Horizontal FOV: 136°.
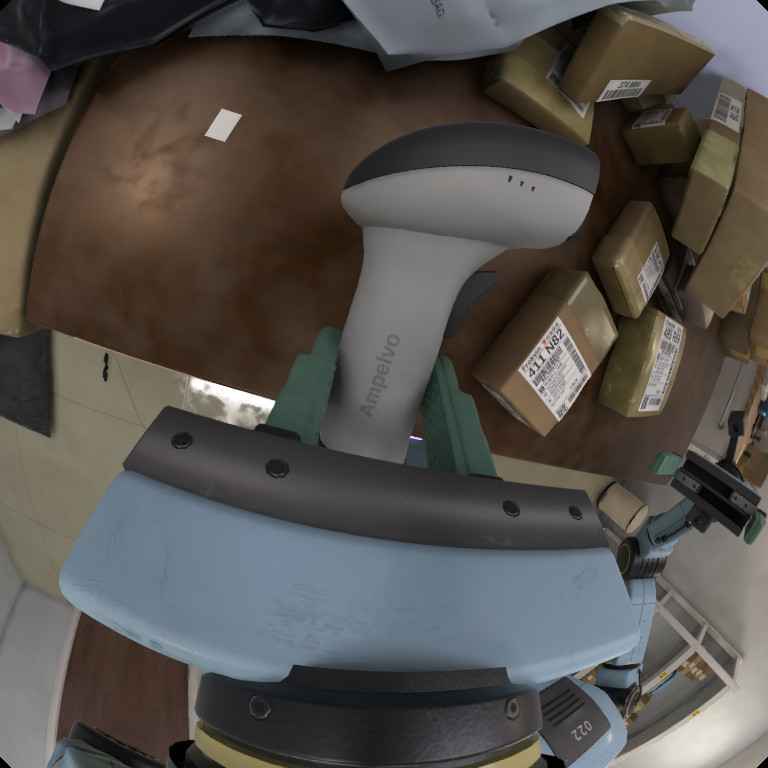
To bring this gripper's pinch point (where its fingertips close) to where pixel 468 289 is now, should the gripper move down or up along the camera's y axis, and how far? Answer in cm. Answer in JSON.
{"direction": "up", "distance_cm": 2.5}

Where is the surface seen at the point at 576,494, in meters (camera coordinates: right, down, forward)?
(0.052, 0.030, 0.073)

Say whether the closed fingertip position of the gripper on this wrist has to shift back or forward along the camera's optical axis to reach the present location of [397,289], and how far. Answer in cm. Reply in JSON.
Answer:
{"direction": "back", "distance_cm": 4.1}

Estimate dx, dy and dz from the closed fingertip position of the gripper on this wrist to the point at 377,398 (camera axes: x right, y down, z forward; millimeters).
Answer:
(-2, 17, -27)

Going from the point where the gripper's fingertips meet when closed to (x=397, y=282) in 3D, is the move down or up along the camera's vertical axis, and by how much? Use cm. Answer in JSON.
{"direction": "up", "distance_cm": 2.4}

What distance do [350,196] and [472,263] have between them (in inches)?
1.95

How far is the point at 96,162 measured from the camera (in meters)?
0.117

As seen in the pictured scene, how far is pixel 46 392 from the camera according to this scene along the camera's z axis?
671 millimetres

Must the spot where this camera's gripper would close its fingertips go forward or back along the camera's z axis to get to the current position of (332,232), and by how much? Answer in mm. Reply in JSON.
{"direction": "forward", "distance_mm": 39}

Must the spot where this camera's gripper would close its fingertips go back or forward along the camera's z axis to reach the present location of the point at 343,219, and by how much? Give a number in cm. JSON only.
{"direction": "forward", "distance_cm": 3.8}

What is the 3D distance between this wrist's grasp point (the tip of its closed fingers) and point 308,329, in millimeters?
81

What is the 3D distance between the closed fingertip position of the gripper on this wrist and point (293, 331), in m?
0.085

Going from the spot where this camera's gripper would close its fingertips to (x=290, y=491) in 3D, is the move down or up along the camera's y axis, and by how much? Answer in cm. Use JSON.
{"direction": "down", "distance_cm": 3.1}

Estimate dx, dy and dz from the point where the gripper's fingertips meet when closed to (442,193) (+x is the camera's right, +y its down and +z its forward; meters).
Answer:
(0.018, -0.047, -0.066)

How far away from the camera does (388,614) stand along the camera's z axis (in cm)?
4.0

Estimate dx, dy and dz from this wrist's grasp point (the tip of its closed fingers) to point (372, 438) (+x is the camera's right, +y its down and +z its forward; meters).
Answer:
(-0.004, 0.034, -0.021)

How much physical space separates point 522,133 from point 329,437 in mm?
138

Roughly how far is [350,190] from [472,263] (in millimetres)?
51

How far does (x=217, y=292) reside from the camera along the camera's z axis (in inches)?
7.21

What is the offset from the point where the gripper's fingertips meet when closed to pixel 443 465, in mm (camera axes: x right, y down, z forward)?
(20, 38, -52)
